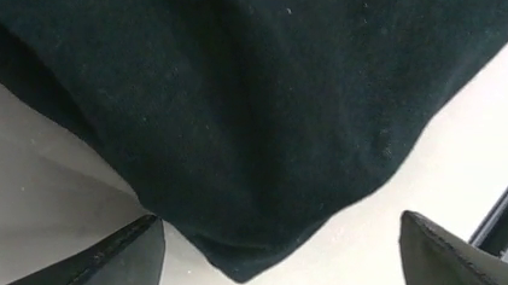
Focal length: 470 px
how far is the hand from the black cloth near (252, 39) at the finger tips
The gap between the jaw tips and the black cloth near (252, 39) is about 7.3 centimeters.
